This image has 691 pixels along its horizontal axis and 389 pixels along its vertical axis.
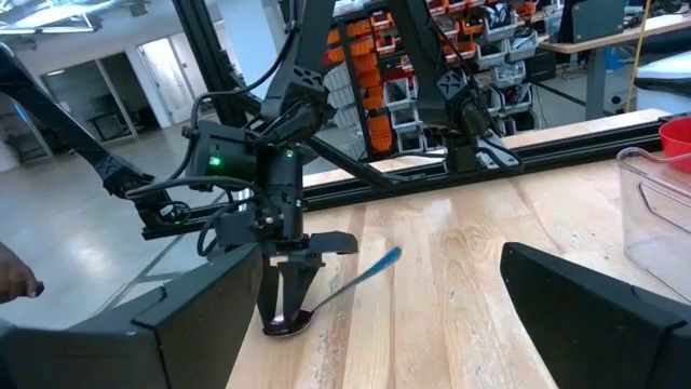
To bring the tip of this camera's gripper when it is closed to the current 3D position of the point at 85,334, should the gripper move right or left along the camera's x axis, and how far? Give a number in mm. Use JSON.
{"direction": "left", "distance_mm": 45}

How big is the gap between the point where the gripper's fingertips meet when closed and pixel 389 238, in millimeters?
393

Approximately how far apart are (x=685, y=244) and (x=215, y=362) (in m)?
0.365

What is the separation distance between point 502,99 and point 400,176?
68.27 inches

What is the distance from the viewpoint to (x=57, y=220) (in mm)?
3841

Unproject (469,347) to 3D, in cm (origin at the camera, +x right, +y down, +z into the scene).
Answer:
(10.9, 13.6, 30.8)

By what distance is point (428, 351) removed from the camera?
316 mm

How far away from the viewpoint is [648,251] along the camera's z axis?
0.328m

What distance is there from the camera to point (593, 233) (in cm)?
39.8

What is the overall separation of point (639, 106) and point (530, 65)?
57.4cm

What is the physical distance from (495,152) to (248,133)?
416mm

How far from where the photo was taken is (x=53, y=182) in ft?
16.832

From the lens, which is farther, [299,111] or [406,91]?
[406,91]

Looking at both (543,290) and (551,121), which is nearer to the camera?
(543,290)

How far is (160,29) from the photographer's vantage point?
15.214 ft

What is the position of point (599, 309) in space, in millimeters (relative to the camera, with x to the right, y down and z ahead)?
(51, 23, 69)

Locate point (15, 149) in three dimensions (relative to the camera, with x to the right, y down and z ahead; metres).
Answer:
(-4.712, -0.648, 4.893)

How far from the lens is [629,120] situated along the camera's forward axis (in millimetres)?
619

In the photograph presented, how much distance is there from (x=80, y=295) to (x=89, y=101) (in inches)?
144.63

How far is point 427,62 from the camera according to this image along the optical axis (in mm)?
496

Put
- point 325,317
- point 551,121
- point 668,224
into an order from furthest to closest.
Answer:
point 551,121
point 325,317
point 668,224

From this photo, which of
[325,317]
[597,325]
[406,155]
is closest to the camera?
[597,325]

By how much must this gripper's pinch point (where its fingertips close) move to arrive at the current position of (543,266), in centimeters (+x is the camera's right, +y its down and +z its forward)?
(3.8, -0.1, -2.3)

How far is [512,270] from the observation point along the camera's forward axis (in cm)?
10.0

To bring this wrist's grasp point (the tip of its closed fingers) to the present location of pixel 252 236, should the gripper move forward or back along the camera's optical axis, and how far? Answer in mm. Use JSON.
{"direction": "forward", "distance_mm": 225}

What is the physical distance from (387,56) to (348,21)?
1.236ft

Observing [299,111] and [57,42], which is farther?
[57,42]
